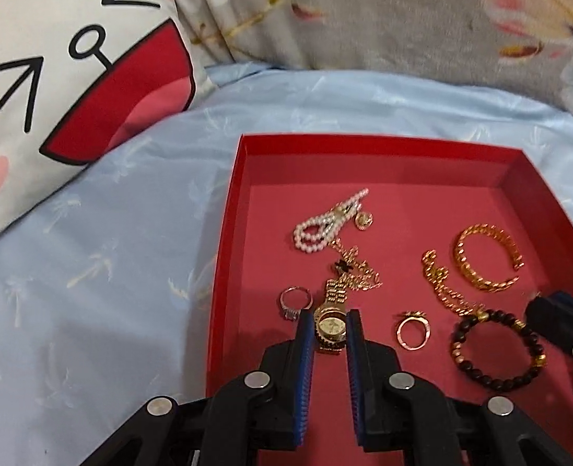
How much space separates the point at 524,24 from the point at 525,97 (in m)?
0.10

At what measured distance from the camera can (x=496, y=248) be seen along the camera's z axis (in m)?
0.21

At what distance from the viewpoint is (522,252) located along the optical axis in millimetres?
208

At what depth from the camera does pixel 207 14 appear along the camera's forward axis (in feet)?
1.13

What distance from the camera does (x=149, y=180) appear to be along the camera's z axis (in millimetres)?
264

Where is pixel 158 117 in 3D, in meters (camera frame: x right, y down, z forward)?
(-0.135, -0.117, 0.299)

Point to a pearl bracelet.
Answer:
(323,227)

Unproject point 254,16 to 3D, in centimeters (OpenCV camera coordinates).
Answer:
(-4.8, -26.3, 33.0)

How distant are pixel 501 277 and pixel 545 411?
0.344 feet

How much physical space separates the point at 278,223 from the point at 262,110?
0.12 m

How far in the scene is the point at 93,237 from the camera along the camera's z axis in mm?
228

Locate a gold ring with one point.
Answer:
[413,331]

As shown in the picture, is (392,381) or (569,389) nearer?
(392,381)

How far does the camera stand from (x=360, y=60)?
34.5 cm

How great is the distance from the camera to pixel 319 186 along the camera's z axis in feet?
0.83

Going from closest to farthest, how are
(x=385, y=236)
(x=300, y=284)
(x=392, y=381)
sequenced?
(x=392, y=381) < (x=300, y=284) < (x=385, y=236)

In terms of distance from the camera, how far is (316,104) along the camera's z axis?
29.9 cm

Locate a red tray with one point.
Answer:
[381, 150]

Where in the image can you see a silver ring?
[294, 299]

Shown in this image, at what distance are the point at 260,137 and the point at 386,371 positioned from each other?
18.8cm

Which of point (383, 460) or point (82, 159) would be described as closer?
point (383, 460)

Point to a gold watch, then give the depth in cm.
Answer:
[330, 323], 17.0 cm

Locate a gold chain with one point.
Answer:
(439, 276)
